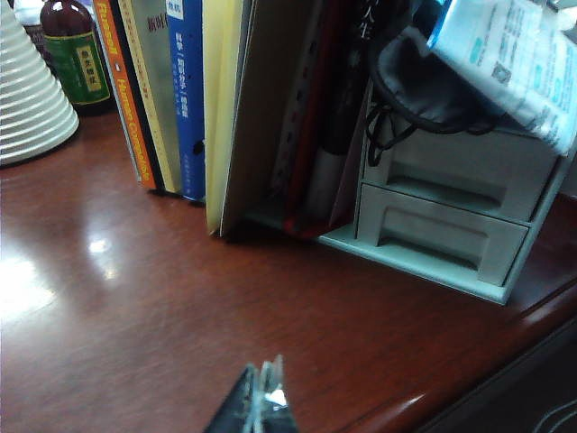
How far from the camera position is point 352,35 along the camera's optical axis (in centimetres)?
26.7

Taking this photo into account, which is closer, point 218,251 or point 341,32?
point 341,32

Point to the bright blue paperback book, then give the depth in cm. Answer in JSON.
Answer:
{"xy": [187, 100], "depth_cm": 33.0}

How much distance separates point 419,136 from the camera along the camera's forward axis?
0.888ft

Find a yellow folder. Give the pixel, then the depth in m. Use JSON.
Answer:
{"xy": [221, 108], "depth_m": 0.277}

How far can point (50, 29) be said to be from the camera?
1.610 feet

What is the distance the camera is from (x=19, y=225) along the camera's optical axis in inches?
14.98

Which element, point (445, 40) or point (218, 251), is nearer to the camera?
point (445, 40)

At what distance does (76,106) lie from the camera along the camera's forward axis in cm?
54.3

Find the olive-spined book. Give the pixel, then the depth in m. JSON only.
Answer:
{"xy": [151, 90], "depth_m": 0.345}

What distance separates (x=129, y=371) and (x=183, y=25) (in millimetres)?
236

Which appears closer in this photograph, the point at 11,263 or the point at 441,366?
the point at 441,366

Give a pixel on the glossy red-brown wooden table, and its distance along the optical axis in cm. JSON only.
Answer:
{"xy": [136, 299], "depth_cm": 31.1}

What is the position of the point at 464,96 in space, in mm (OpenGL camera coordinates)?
(103, 72, -249)

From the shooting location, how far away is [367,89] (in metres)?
0.279

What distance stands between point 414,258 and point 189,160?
21.3 cm

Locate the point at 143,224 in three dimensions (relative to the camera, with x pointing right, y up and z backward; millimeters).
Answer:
(-139, -8, -380)

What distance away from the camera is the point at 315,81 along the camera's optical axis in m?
0.292

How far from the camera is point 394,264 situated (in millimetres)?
331

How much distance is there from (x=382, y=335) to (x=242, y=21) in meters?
0.219

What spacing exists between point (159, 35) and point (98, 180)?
183 millimetres
